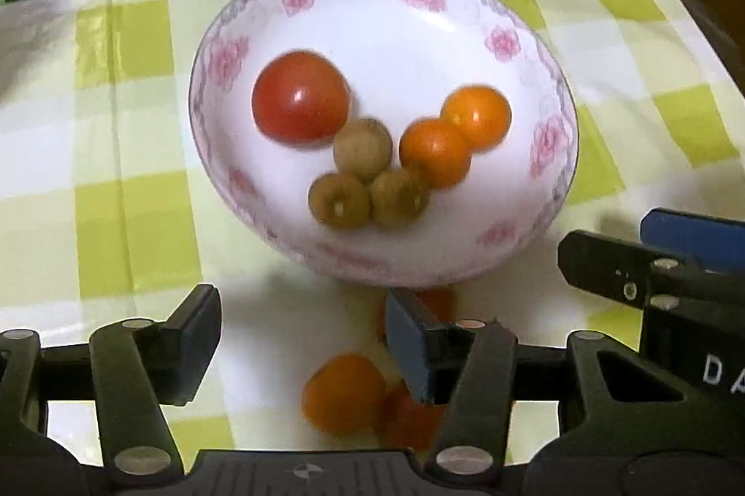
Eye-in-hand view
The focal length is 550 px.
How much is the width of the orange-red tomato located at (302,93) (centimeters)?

4.1 cm or so.

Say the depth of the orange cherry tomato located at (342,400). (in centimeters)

I'd estimate 18.6 cm.

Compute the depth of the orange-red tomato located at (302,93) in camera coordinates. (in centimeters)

Depth: 22.6 cm.

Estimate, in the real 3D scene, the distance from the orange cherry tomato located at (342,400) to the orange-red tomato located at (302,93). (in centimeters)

~12.3 cm

